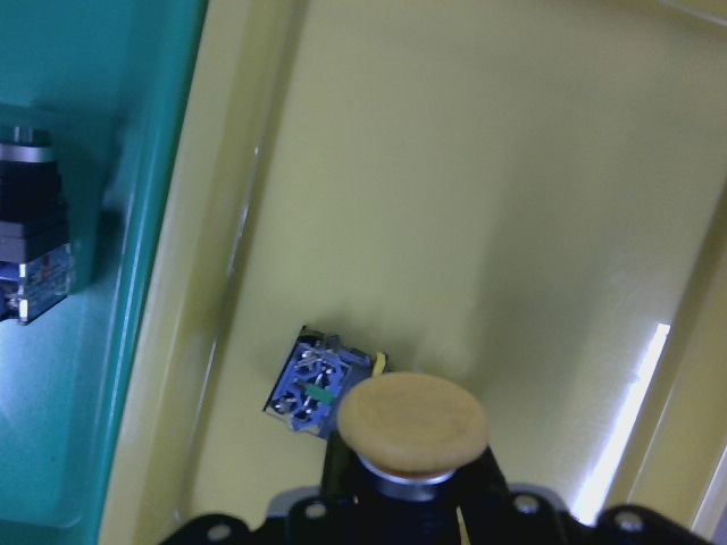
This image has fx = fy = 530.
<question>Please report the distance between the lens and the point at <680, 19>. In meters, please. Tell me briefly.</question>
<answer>The camera sees the point at <680, 19> at a depth of 0.221 m.</answer>
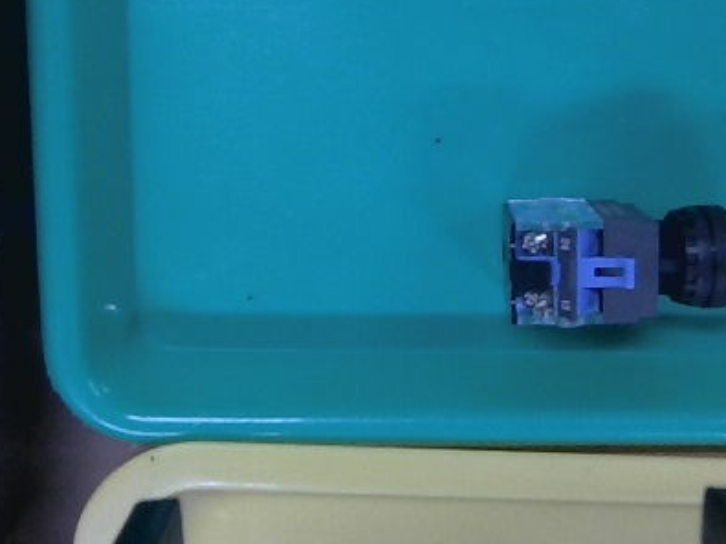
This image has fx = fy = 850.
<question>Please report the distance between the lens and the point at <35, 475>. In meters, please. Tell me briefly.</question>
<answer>The camera sees the point at <35, 475> at a depth of 0.279 m.</answer>
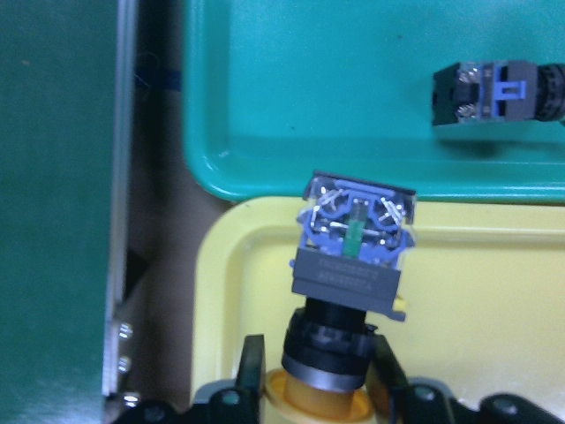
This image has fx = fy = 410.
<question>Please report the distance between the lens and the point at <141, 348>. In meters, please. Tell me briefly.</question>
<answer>The camera sees the point at <141, 348> at a depth of 0.232 m.</answer>
